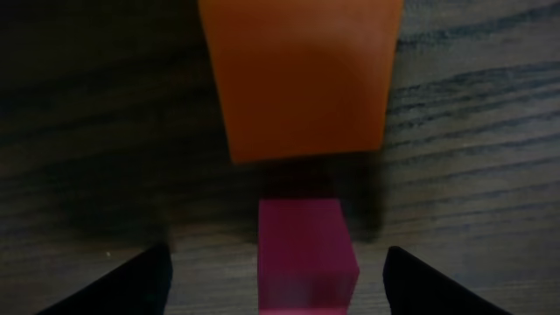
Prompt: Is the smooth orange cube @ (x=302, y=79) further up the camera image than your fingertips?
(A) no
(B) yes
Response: (B) yes

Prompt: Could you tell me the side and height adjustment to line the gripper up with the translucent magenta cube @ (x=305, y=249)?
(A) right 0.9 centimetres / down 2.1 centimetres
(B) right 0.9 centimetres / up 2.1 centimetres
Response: (B) right 0.9 centimetres / up 2.1 centimetres

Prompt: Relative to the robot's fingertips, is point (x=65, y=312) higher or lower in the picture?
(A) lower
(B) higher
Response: (A) lower

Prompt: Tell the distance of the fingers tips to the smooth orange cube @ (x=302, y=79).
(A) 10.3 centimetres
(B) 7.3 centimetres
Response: (B) 7.3 centimetres

